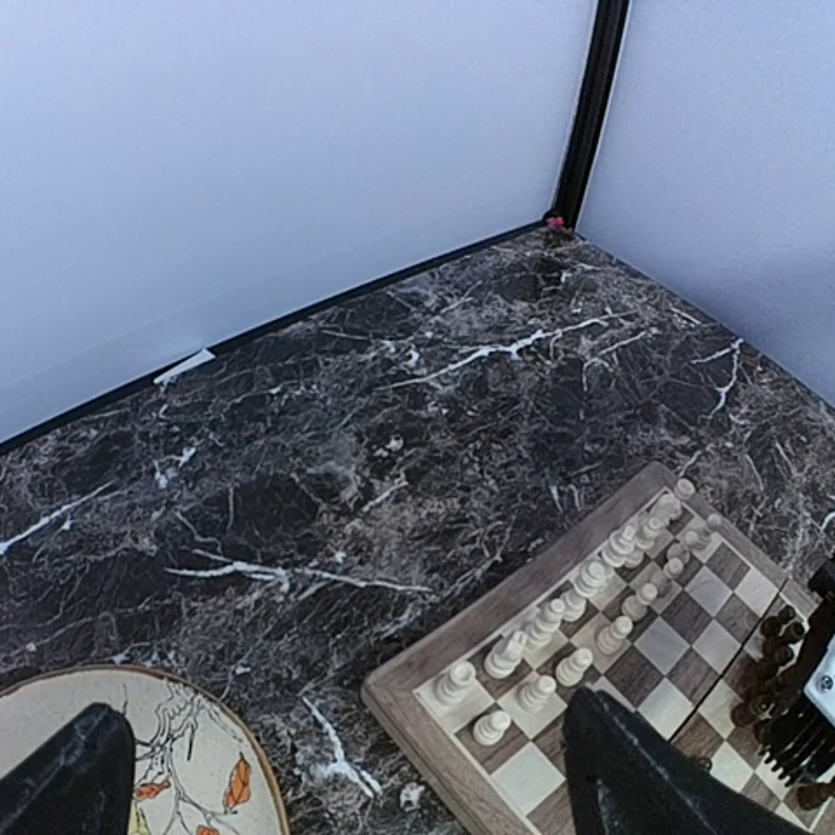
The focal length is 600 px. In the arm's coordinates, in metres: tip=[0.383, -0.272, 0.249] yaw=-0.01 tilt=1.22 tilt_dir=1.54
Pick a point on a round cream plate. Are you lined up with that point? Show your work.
Round cream plate: at (206, 781)
Going straight down, the gripper lands: below the picture
Gap right in the picture ≈ -0.062 m
Gap up in the picture ≈ 0.033 m
Picture right, in the arm's axes = (cos(yaw), sin(yaw)) = (cos(-0.01), sin(-0.01)) = (1.000, -0.010)
Picture up, in the arm's axes = (-sin(yaw), cos(yaw)) = (0.010, 1.000)
Move = gap right × picture right + gap up × picture up = -0.062 × (1.000, -0.010) + 0.033 × (0.010, 1.000) = (-0.062, 0.034) m
New position = tip + move = (0.383, -0.272) + (-0.062, 0.034) = (0.321, -0.238) m
Distance to move = √((-0.062)² + 0.034²) = 0.071 m
Lined up (within 0.02 m)? 0.071 ≥ 0.02, so no
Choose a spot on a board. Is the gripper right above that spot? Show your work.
Board: at (689, 653)
Going straight down, the gripper lands: below the picture
Gap right in the picture ≈ 0.226 m
Gap up in the picture ≈ 0.091 m
Picture right, in the arm's axes = (cos(yaw), sin(yaw)) = (cos(-0.01), sin(-0.01)) = (1.000, -0.010)
Picture up, in the arm's axes = (-sin(yaw), cos(yaw)) = (0.010, 1.000)
Move = gap right × picture right + gap up × picture up = 0.226 × (1.000, -0.010) + 0.091 × (0.010, 1.000) = (0.227, 0.089) m
New position = tip + move = (0.383, -0.272) + (0.227, 0.089) = (0.610, -0.183) m
Distance to move = √(0.227² + 0.089²) = 0.244 m
Lined up (within 0.02 m)? 0.244 ≥ 0.02, so no
